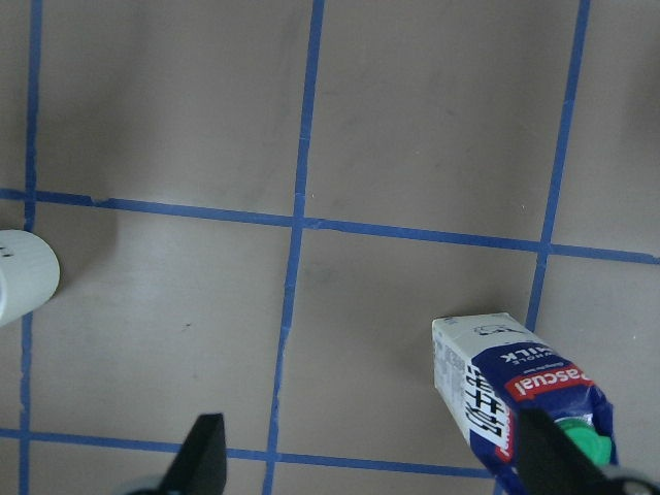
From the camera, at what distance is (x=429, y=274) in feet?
1.512

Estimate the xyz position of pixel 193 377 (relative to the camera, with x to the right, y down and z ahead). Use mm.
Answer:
(-140, 131, 468)

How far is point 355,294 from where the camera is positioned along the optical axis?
461 mm

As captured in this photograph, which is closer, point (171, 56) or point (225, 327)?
point (171, 56)

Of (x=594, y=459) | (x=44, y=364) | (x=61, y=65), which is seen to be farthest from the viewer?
(x=44, y=364)

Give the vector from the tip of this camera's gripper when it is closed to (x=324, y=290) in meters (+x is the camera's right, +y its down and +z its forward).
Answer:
(-0.022, -0.016, 0.300)

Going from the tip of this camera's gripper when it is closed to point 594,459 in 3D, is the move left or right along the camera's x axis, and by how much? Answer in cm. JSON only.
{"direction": "right", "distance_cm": 14.3}

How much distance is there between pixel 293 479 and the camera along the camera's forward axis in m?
0.488

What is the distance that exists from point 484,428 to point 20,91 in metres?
0.481

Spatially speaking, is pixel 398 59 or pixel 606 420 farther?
pixel 398 59

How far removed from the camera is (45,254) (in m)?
0.429

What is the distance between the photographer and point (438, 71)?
0.432 meters

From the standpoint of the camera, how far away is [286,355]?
46.8 cm

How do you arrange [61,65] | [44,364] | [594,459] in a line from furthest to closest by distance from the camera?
[44,364] > [61,65] > [594,459]

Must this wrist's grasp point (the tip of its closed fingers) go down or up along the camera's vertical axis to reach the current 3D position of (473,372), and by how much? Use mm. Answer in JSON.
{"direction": "down", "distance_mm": 37}

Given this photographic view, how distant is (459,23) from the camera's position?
1.396 ft

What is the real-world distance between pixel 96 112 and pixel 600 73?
460mm

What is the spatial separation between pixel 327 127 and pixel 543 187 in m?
0.212

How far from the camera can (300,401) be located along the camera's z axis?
0.476 metres

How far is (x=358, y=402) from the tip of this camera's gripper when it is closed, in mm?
334

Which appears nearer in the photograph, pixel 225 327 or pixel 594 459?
pixel 594 459

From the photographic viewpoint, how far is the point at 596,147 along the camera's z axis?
44.7 centimetres

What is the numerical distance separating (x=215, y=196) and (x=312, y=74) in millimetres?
142

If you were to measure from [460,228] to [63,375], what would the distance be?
410 mm

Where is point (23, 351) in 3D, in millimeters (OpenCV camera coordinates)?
(-302, 103, 458)

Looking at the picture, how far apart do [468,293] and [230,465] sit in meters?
0.296

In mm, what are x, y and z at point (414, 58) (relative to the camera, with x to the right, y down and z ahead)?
(70, -167, 429)
